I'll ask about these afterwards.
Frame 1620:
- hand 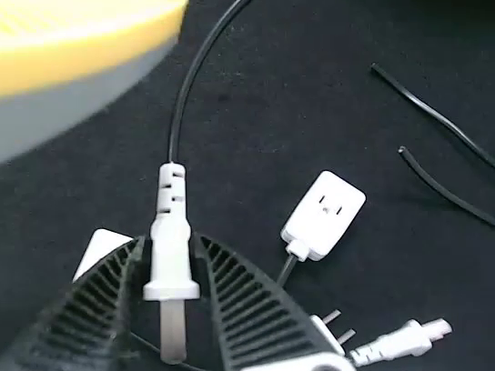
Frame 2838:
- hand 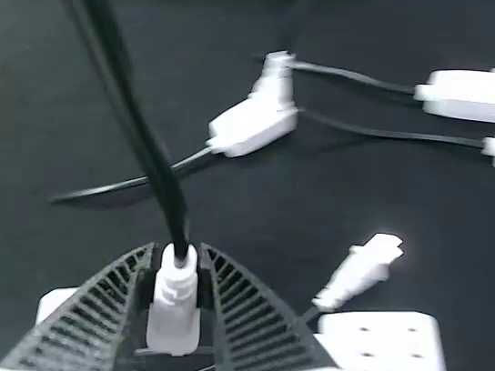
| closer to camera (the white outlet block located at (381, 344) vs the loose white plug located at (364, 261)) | the white outlet block |
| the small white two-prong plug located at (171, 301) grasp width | 1.3 cm |
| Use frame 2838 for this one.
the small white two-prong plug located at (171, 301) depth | 12.0 cm |
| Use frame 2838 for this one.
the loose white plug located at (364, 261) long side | 5.6 cm |
